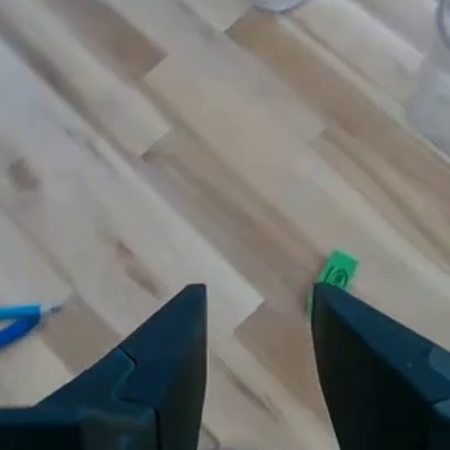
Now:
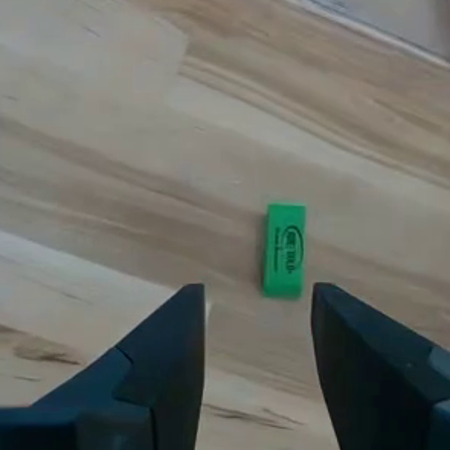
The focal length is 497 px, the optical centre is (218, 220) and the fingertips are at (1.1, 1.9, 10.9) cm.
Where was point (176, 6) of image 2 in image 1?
[325, 106]
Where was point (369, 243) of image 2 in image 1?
[398, 311]
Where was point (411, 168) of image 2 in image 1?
out of view
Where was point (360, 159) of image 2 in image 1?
[414, 249]
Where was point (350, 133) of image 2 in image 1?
[413, 228]
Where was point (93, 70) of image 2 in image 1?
[258, 125]
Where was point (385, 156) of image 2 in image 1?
[435, 255]
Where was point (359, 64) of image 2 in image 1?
[439, 185]
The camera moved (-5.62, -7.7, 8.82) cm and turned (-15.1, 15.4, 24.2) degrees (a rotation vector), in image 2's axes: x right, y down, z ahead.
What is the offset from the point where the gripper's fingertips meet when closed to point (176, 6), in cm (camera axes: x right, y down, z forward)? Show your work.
Match in image 1: (325, 106)
Lens distortion: small
With the camera's turn undone = (325, 106) rotated by (15.1, -15.4, -24.2) degrees = (106, -49)
Disparity in x = 106 - 176 = -70 px
Pixels from centre = 106 - 218 = -112 px
Depth = (focal length * move right - pixels from centre * move ahead) / disparity = (497 * (-5.62) - (-112) * 8.82) / (-70) = (-2793.14 - (-987.84)) / (-70) = -1805.3 / (-70) = 25.8 cm
Right of the camera = (x - centre x) * depth / focal length = (176 - 218) * 25.8 / 497 = -2.2 cm
Down from the camera = (y - centre y) * depth / focal length = (6 - 220) * 25.8 / 497 = -11.1 cm
Offset = (right, down, depth) - fingertips = (-2.2, -11.1, 25.8) - (1.1, 1.9, 10.9) = (-3.3, -13.0, 14.9) cm
Between the fingers? no
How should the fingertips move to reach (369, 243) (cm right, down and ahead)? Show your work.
Match in image 1: (398, 311)
Lens distortion: small
With the camera's turn undone = (398, 311) rotated by (15.1, -15.4, -24.2) degrees = (254, 130)
Disparity in x = 254 - 369 = -115 px
Pixels from centre = 254 - 218 = 36 px
Depth = (focal length * move right - pixels from centre * move ahead) / disparity = (497 * (-5.62) - 36 * 8.82) / (-115) = (-2793.14 - 317.52) / (-115) = -3110.66 / (-115) = 27.0 cm
Right of the camera = (x - centre x) * depth / focal length = (369 - 218) * 27.0 / 497 = 8.2 cm
Down from the camera = (y - centre y) * depth / focal length = (243 - 220) * 27.0 / 497 = 1.2 cm
Offset = (right, down, depth) - fingertips = (8.2, 1.2, 27.0) - (1.1, 1.9, 10.9) = (7.1, -0.7, 16.1) cm
Between the fingers? no
